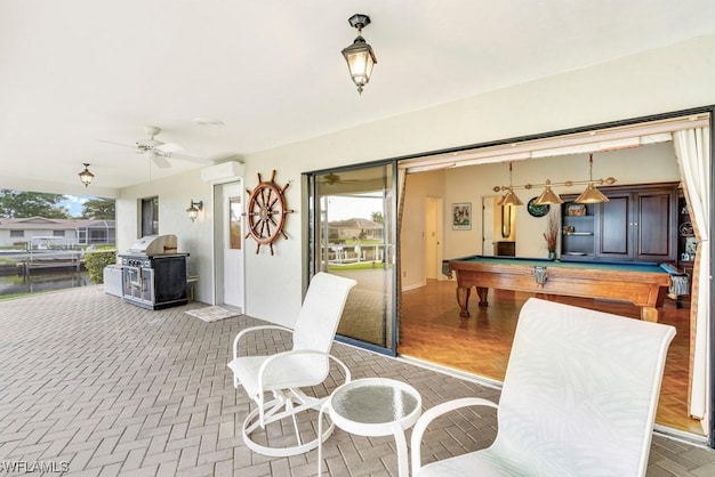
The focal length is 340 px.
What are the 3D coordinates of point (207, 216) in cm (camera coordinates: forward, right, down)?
(640, -287, -42)

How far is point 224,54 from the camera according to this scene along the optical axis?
7.82 feet

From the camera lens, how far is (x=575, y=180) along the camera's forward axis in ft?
21.9

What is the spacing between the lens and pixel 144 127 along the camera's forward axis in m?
4.00

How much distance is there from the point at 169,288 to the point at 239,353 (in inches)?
126

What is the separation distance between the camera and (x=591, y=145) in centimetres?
268

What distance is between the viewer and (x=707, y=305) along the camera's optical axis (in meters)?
2.20

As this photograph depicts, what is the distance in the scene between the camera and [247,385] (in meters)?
2.23

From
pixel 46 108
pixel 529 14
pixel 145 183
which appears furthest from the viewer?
pixel 145 183

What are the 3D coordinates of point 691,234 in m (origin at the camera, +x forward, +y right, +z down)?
(5.57, 5.48, -0.06)

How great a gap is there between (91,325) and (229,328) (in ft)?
6.97

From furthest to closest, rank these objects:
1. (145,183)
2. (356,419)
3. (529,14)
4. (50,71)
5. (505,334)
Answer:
1. (145,183)
2. (505,334)
3. (50,71)
4. (529,14)
5. (356,419)

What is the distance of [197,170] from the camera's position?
260 inches

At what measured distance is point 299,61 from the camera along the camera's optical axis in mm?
2485

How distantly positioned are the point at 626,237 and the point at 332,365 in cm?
590

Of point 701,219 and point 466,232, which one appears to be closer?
point 701,219

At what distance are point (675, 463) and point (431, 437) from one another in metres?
1.43

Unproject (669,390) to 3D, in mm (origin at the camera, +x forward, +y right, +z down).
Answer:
(2885, 2652, 1296)

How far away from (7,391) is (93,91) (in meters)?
2.75

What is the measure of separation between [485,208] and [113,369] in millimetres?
7616

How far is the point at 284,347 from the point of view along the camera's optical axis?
13.3 feet

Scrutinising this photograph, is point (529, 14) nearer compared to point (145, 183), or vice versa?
point (529, 14)

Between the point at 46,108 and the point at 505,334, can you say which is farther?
the point at 505,334
